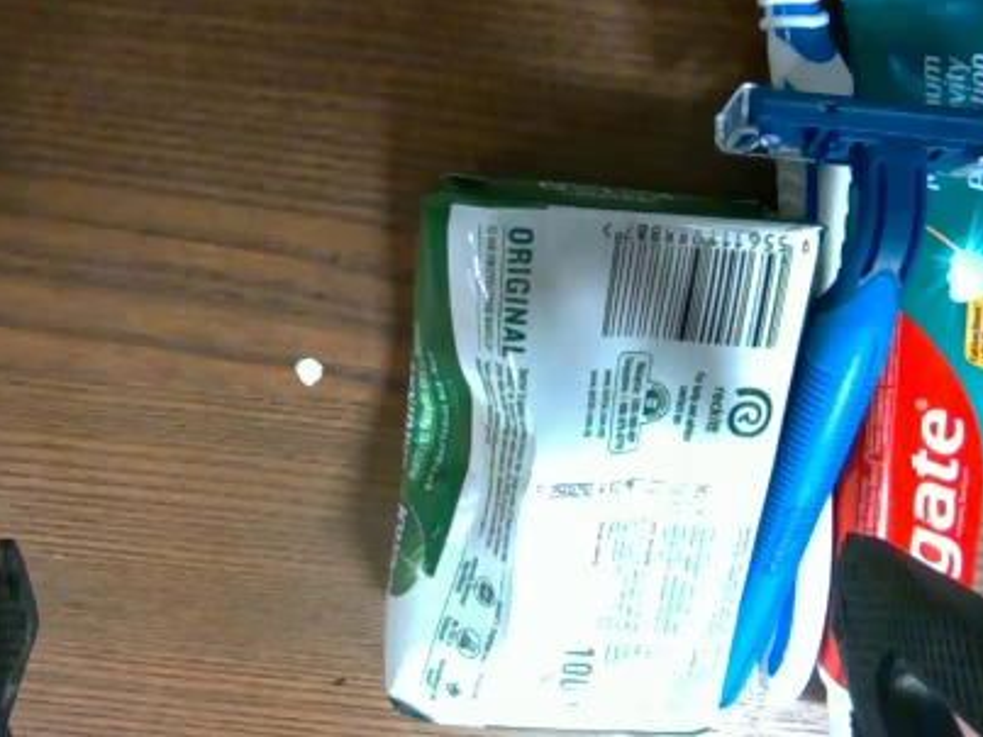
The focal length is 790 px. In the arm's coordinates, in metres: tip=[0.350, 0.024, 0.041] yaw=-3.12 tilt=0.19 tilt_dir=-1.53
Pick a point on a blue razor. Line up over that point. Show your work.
Blue razor: at (903, 142)
Where the gripper would land: (413, 458)
Error right in the picture ≈ 0.067 m
Error up in the picture ≈ 0.052 m
Picture right, in the arm's axes = (cos(yaw), sin(yaw)) = (cos(-3.12), sin(-3.12)) = (-1.000, -0.022)
Picture up, in the arm's axes = (-sin(yaw), cos(yaw)) = (0.022, -1.000)
Move = error right × picture right + error up × picture up = 0.067 × (-1.000, -0.022) + 0.052 × (0.022, -1.000) = (-0.066, -0.053) m
Goal = tip + move = (0.350, 0.024) + (-0.066, -0.053) = (0.284, -0.029) m
Distance to move = √((-0.066)² + (-0.053)²) = 0.085 m
Already lined up (within 0.02 m)? 0.085 ≥ 0.02, so no
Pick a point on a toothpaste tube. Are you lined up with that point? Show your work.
Toothpaste tube: at (959, 6)
Where the gripper would land: (413, 458)
Error right in the picture ≈ 0.082 m
Error up in the picture ≈ 0.071 m
Picture right, in the arm's axes = (cos(yaw), sin(yaw)) = (cos(-3.12), sin(-3.12)) = (-1.000, -0.022)
Picture up, in the arm's axes = (-sin(yaw), cos(yaw)) = (0.022, -1.000)
Move = error right × picture right + error up × picture up = 0.082 × (-1.000, -0.022) + 0.071 × (0.022, -1.000) = (-0.080, -0.073) m
Goal = tip + move = (0.350, 0.024) + (-0.080, -0.073) = (0.270, -0.049) m
Distance to move = √((-0.080)² + (-0.073)²) = 0.108 m
Lined up (within 0.02 m)? 0.108 ≥ 0.02, so no
